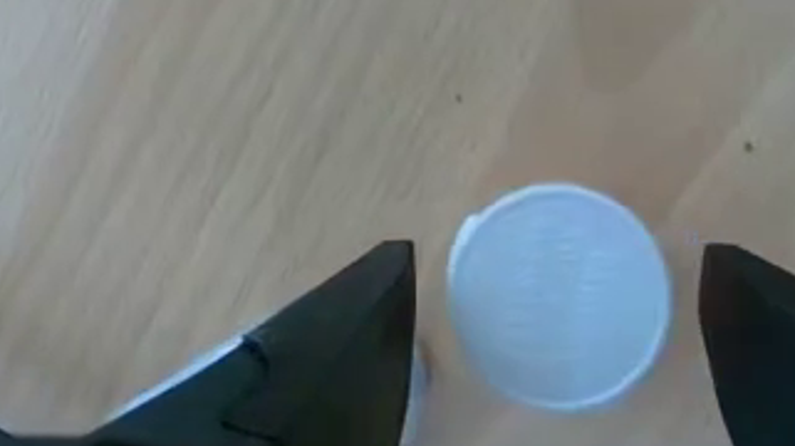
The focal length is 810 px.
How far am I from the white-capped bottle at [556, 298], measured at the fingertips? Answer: ~0.7 in
